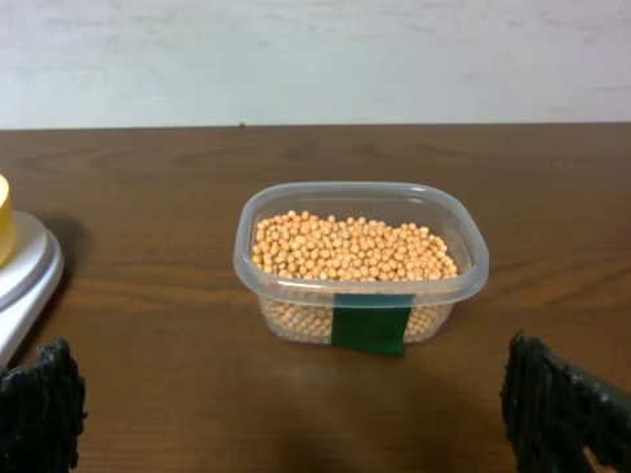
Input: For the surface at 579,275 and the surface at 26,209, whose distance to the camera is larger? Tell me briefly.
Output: The surface at 26,209, by depth.
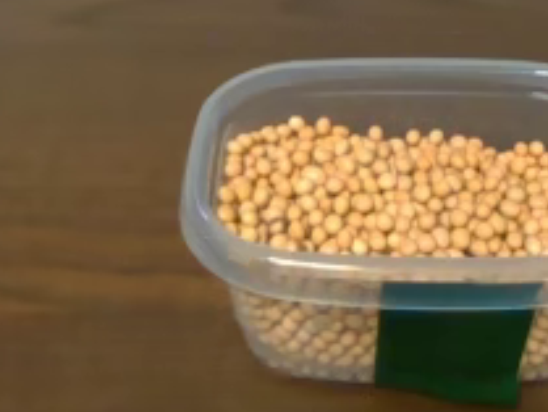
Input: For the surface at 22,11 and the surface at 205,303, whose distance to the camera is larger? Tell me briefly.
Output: The surface at 22,11, by depth.
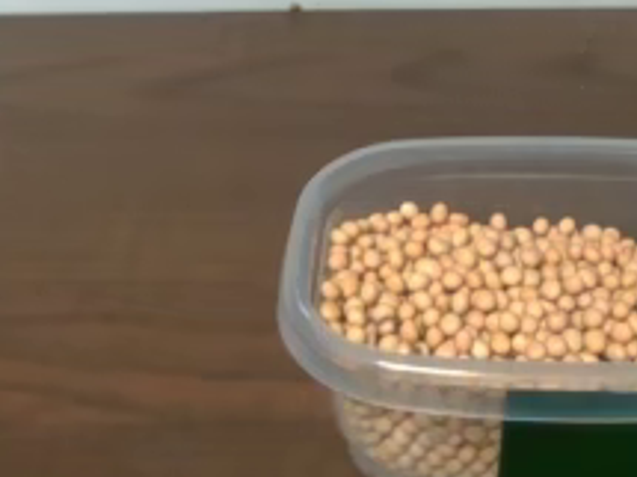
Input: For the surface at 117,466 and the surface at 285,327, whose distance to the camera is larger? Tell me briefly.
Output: The surface at 117,466, by depth.
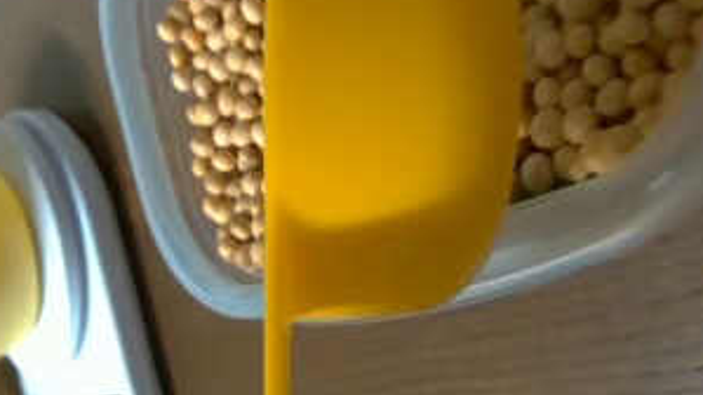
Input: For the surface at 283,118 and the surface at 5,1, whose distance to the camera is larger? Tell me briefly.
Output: The surface at 5,1, by depth.
